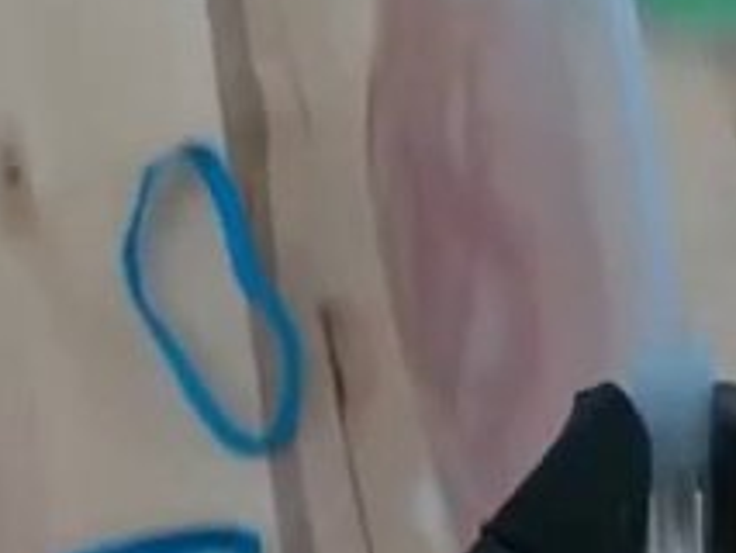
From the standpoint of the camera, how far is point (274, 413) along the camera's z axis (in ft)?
0.853

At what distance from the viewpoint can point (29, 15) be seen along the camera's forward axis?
0.984 ft

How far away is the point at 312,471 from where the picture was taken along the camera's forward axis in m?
0.255

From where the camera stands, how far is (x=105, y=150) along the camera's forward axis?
0.936 feet

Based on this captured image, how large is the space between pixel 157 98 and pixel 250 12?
3.4 centimetres

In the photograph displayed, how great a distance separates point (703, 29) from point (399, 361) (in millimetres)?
127

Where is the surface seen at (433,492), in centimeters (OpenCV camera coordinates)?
(1.6, 4.8, 25.3)

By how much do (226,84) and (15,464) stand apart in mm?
104

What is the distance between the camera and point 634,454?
0.084 metres

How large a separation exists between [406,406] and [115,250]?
0.254 ft

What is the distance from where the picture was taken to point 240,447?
256 millimetres

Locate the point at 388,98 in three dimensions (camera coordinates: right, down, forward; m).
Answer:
(0.006, -0.046, 0.289)

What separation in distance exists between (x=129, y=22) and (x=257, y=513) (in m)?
0.131

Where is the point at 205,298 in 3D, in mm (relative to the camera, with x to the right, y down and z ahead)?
(-36, 5, 270)

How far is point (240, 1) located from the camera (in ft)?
0.989

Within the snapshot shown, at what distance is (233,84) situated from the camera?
0.292 metres

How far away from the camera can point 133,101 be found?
29.0 centimetres
